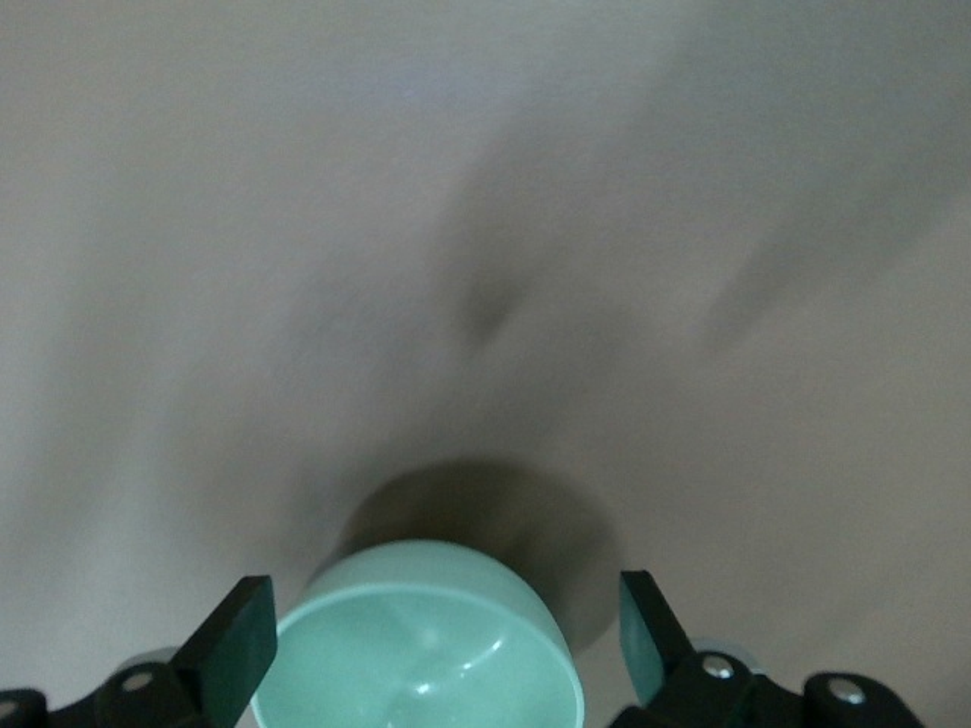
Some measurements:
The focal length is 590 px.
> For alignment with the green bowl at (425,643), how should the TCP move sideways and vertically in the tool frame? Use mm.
18 left, 80 down
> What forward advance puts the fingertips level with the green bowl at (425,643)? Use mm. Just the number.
98
